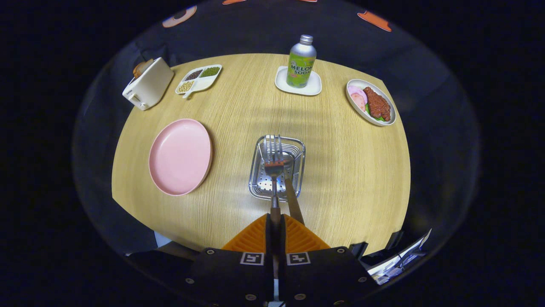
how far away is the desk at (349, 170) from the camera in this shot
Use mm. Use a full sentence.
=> The desk at (349, 170) sits 298 mm from the camera.
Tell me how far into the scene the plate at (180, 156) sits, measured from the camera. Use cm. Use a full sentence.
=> The plate at (180, 156) appears at a camera distance of 29.6 cm.
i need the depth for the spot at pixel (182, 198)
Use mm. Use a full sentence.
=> The spot at pixel (182, 198) lies at roughly 279 mm from the camera.
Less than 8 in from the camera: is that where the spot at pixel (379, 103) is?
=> No
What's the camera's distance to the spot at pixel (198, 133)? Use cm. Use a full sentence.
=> Along the camera's viewing axis, the spot at pixel (198, 133) is 30.4 cm out.
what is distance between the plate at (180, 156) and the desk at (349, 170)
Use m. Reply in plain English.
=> Straight-line distance, the plate at (180, 156) to the desk at (349, 170): 0.418 m.
